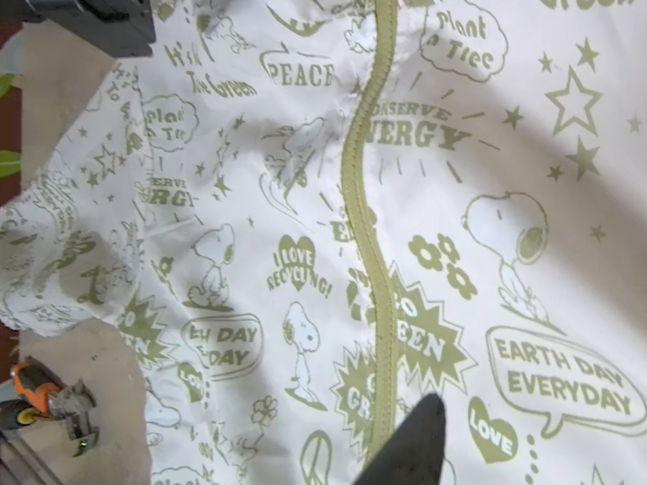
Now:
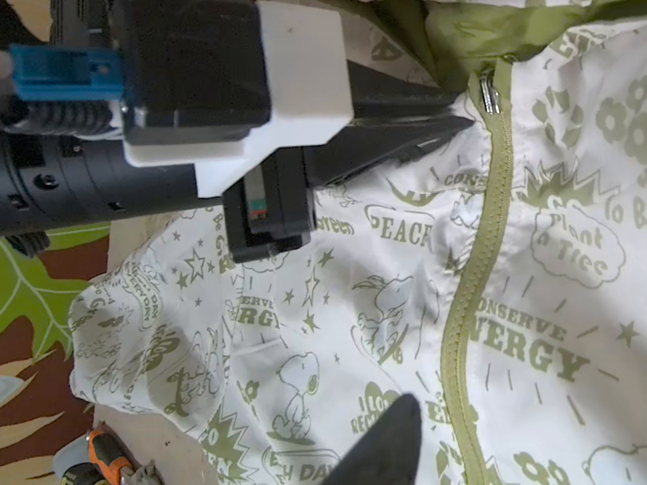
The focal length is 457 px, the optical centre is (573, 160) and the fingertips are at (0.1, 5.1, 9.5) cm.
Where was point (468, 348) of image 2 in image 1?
[365, 150]
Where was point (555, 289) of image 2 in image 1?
[442, 82]
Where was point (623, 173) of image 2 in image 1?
out of view
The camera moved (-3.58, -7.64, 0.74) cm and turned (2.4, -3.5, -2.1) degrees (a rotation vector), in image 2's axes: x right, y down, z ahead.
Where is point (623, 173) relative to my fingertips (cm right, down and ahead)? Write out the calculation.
Match in image 1: out of view, so can't triangulate
Estimated depth ≈ 17.3 cm
Right of the camera = (x − centre x) × depth ÷ focal length = (623 − 573) × 17.3 ÷ 457 = 1.9 cm
Down from the camera = (y − centre y) × depth ÷ focal length = (173 − 160) × 17.3 ÷ 457 = 0.5 cm
From the fingertips = (right, down, depth) − fingertips = (1.9, 0.5, 17.3) − (0.1, 5.1, 9.5) = (1.8, -4.6, 7.8) cm
Between the fingers? no
